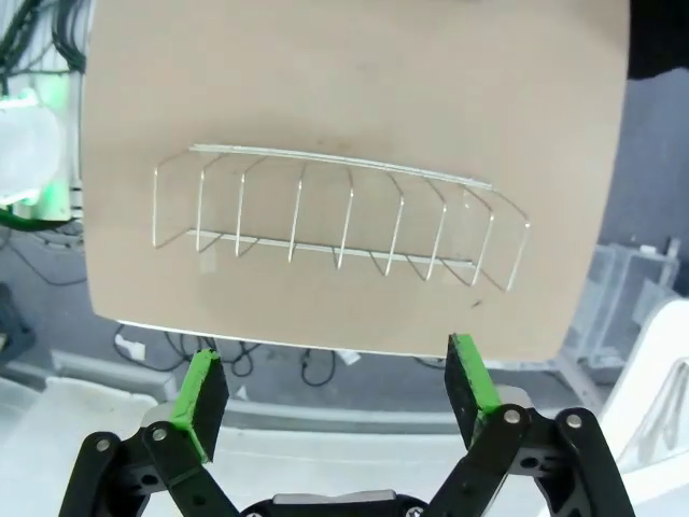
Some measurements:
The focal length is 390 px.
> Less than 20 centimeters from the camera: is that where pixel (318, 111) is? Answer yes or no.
no
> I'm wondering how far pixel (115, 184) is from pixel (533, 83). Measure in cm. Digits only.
45.3
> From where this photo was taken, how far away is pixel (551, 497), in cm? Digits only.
8.5
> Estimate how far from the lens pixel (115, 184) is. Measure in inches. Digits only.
14.3
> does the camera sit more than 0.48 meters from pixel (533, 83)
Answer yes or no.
no
